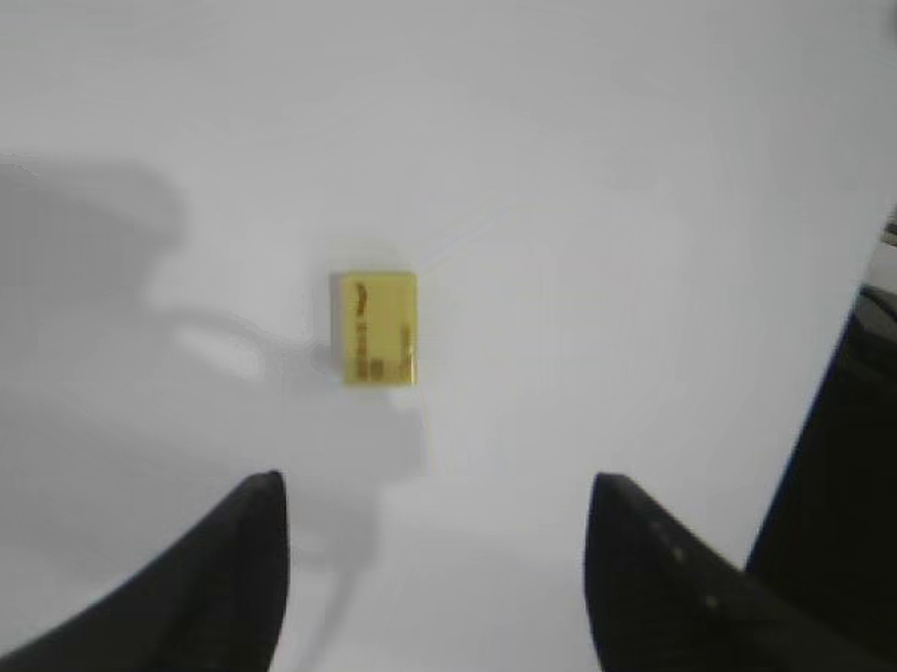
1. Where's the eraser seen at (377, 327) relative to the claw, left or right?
left
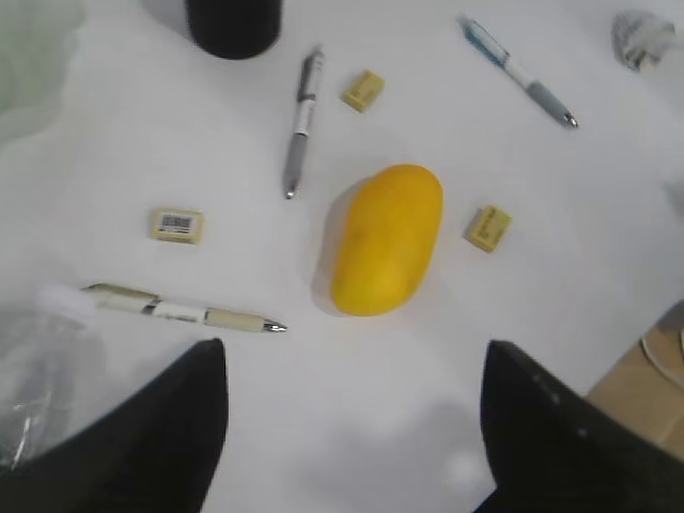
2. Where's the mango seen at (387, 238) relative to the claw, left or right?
right
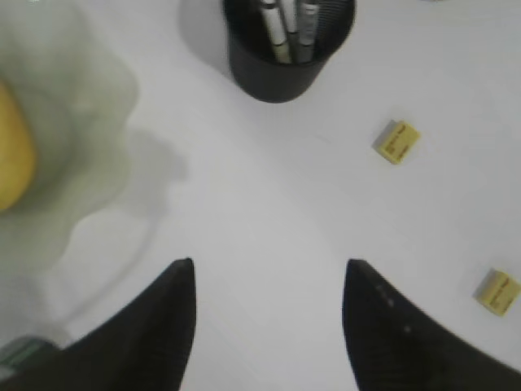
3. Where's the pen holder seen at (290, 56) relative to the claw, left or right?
right
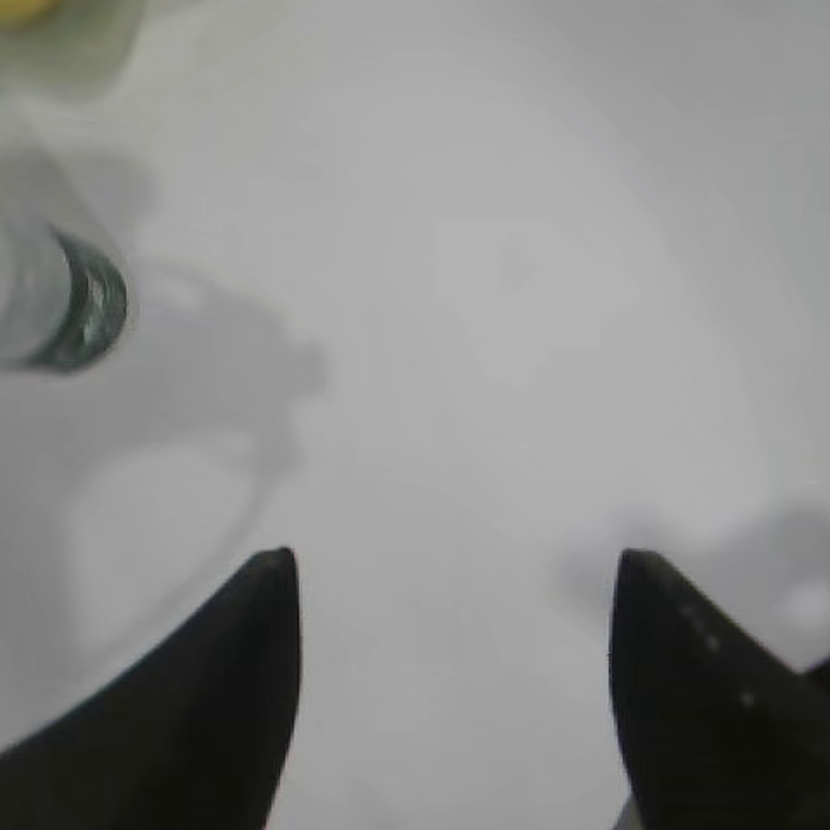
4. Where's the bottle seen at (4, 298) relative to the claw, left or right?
left
